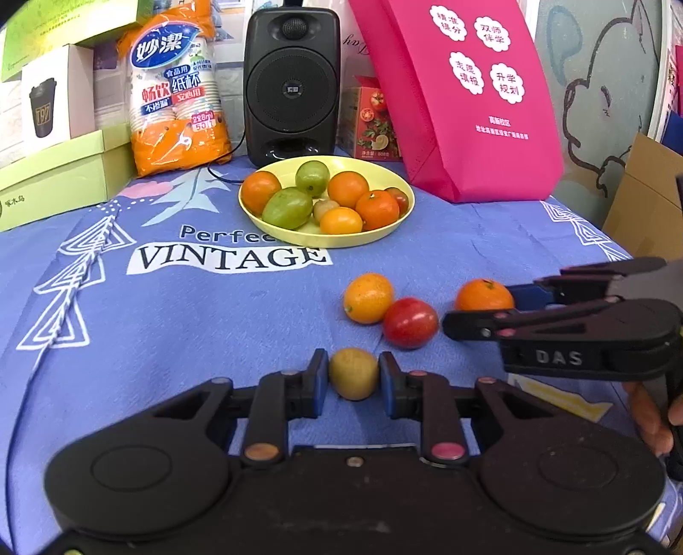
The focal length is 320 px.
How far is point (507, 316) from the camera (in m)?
0.150
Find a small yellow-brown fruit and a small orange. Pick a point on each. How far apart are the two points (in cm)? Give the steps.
Small yellow-brown fruit: pixel (353, 372), depth ~ 13.9 cm
Small orange: pixel (368, 297), depth ~ 19.1 cm
Offset in the image plane ~ 3.3 cm
Depth offset = 19.1 - 13.9 = 5.2 cm
Total distance = sqrt(offset in the image plane**2 + depth offset**2) = sqrt(3.3**2 + 5.2**2) = 6.2 cm
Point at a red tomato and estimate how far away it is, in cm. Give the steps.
Location: (410, 322)
Edge pixels: (385, 312), (433, 336)
Span in pixels = sqrt((433 - 385)**2 + (336 - 312)**2) = 54 px
Real span ~ 3.1 cm
Distance = focal length * real span / span in pixels = 320 * 3.1 / 54 = 18.4 cm
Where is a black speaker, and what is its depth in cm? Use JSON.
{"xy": [291, 81], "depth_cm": 33.8}
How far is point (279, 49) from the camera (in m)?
0.312
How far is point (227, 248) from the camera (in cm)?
25.3
